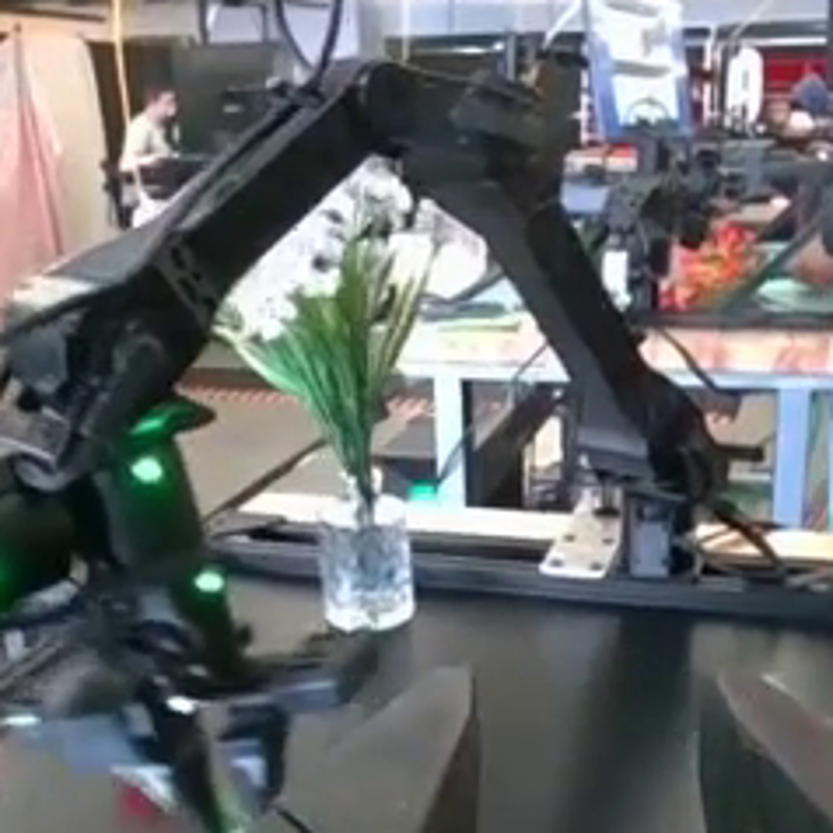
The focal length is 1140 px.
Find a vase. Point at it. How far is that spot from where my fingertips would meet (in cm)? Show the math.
Where the fingertips would meet: at (602, 729), depth ≈ 11.0 cm
Vase: at (362, 523), depth ≈ 78.1 cm
Forward = object depth − fingertip depth = 78.1 − 11.0 = 67.1 cm
Right of the fingertips ≈ -10.3 cm
Down from the fingertips ≈ -2.4 cm
Straight-line distance = √(forward² + right² + down²) = √(67.1² + (-10.3)² + (-2.4)²) = 67.9 cm
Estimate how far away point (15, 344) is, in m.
0.477
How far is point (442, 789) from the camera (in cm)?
7.8
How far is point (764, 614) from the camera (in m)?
0.812
